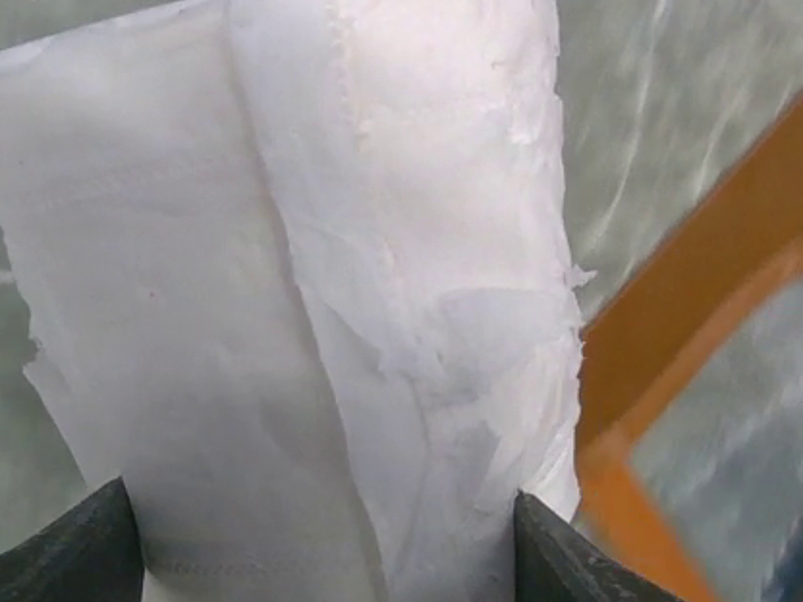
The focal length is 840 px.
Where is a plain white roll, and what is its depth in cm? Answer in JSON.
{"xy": [267, 151], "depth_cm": 11.0}
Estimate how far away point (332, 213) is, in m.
0.112
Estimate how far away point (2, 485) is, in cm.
20.2
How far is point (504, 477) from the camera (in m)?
0.128
